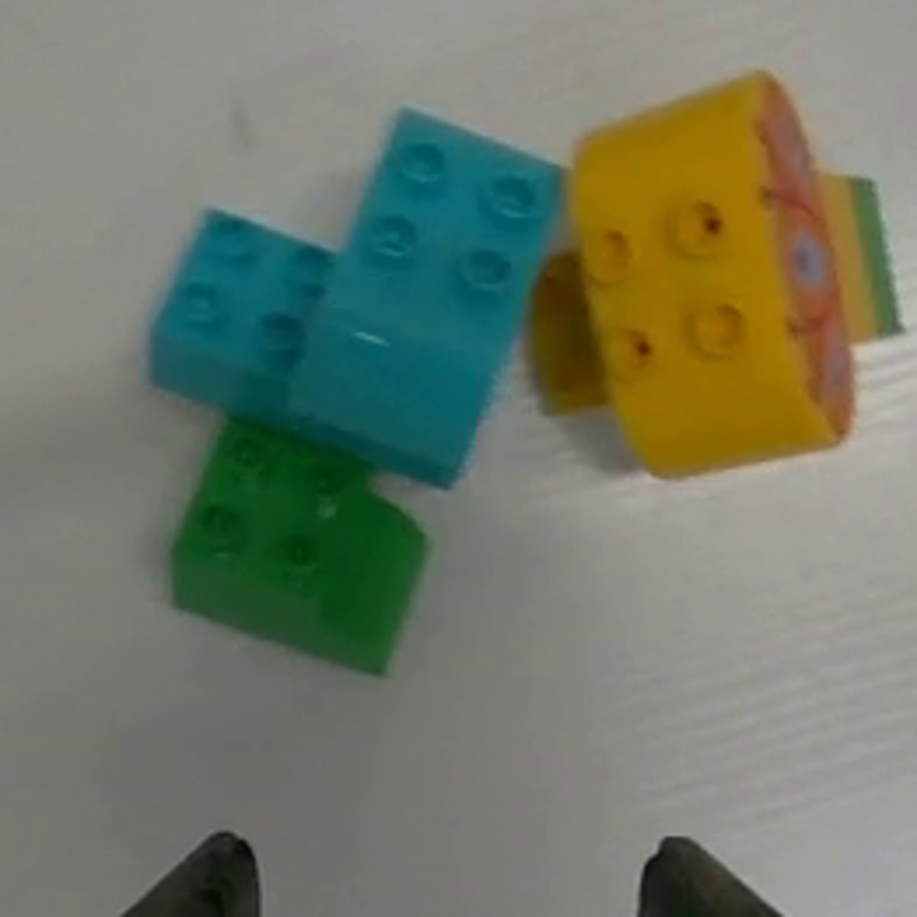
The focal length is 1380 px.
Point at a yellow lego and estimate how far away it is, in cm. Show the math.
Location: (708, 246)
Edges: (687, 98), (760, 455)
Size in pixels = sqrt((760 - 687)^2 + (455 - 98)^2) = 364 px
Physical size: about 5.9 cm
Distance = focal length * physical size / size in pixels = 1380 * 5.9 / 364 = 22.4 cm
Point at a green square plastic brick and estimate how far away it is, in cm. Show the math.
Location: (288, 551)
Edges: (190, 508), (415, 583)
Size in pixels = sqrt((415 - 190)^2 + (583 - 508)^2) = 237 px
Physical size: about 4.6 cm
Distance = focal length * physical size / size in pixels = 1380 * 4.6 / 237 = 26.8 cm
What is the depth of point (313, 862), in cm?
31.0
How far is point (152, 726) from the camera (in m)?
0.305
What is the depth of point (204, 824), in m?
0.309
